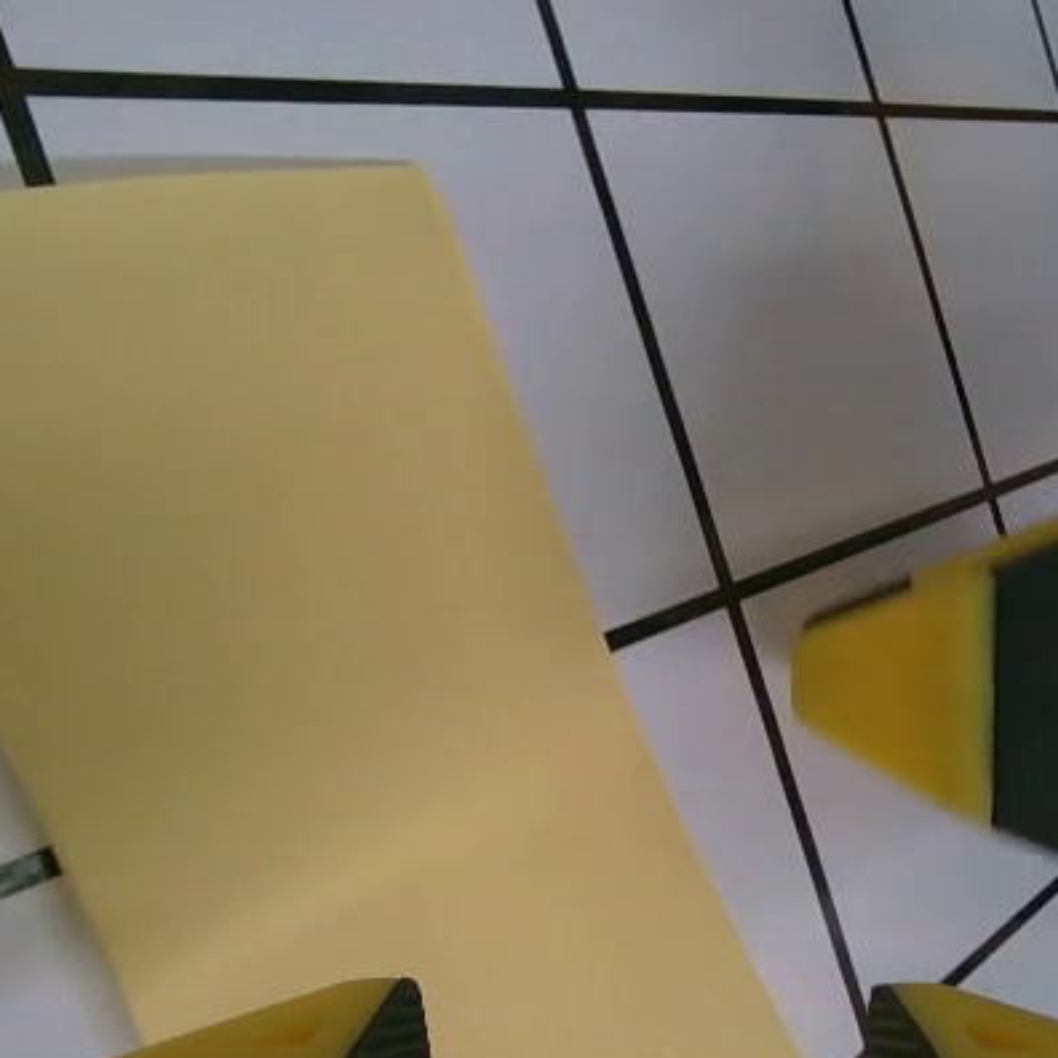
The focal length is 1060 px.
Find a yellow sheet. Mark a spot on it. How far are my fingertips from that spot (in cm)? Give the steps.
Where the fingertips would meet: pixel (646, 1032), depth ≈ 9.4 cm
Yellow sheet: pixel (188, 428), depth ≈ 14.9 cm
Ahead = object depth − fingertip depth = 14.9 − 9.4 = 5.5 cm
Right of the fingertips ≈ -6.4 cm
Down from the fingertips ≈ -6.5 cm
Straight-line distance = √(ahead² + right² + down²) = √(5.5² + (-6.4)² + (-6.5)²) = 10.7 cm
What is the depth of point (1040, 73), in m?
0.317
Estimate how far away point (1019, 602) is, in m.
0.139
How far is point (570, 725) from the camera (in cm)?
18.3
